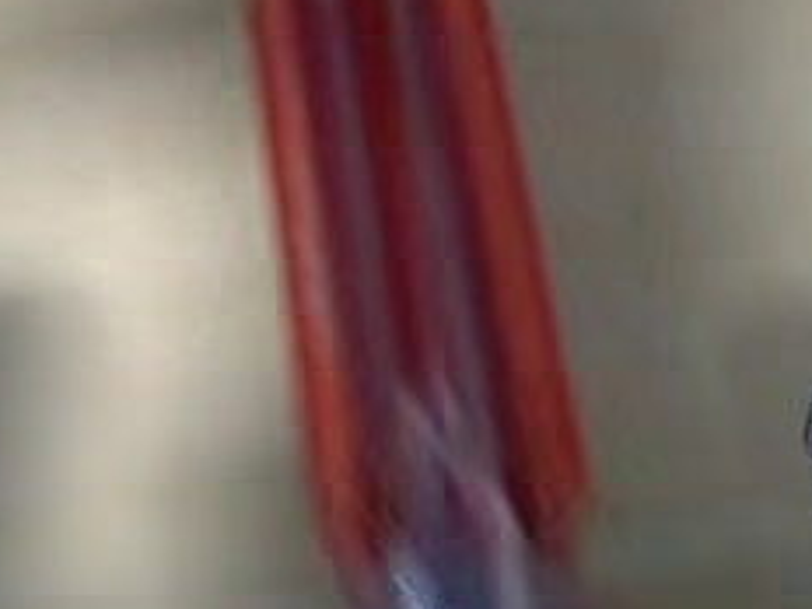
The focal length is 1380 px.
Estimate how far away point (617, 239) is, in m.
0.131
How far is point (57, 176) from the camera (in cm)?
14.3
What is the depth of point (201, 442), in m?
0.130
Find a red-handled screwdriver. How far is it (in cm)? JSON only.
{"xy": [449, 474], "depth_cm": 10.7}
